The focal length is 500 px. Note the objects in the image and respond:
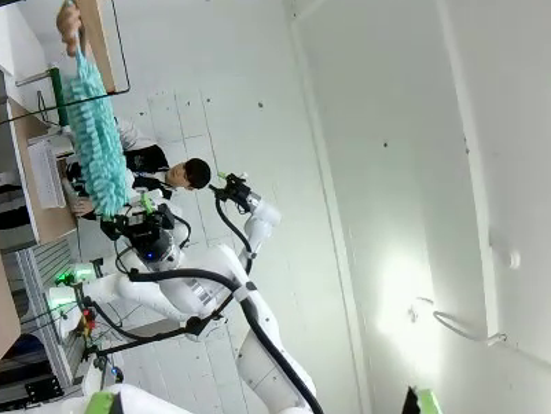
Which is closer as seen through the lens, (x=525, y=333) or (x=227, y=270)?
(x=227, y=270)

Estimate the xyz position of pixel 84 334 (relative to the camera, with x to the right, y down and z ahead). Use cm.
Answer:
(-93.5, 61.7, 225.6)

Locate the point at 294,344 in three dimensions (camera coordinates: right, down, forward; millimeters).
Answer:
(156, 1048, 3712)

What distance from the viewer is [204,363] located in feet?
11.728

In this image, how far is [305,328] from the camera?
12.219 feet

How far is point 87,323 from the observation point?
2291mm

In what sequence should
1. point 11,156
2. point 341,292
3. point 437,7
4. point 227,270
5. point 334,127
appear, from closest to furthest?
point 227,270 → point 11,156 → point 437,7 → point 334,127 → point 341,292

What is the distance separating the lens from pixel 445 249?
248.7cm

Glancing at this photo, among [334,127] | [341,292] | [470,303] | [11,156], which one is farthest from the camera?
[341,292]

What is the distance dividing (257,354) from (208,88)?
2.842 metres

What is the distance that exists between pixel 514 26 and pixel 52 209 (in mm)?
2062

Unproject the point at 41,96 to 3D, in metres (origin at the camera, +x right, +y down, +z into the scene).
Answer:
(-1.088, -0.541, 2.136)

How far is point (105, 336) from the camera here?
8.229 ft

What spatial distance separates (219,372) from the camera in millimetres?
3601

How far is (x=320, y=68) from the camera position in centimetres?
345.3

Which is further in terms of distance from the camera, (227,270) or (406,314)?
(406,314)

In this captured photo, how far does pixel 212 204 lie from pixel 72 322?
5.931 ft

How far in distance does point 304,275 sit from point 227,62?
1.686 m

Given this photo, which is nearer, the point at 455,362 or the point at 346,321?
the point at 455,362

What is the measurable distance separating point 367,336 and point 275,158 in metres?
1.489

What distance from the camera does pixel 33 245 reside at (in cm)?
177.6

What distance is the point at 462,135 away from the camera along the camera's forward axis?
7.129 feet

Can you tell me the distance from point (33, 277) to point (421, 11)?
2.117 m
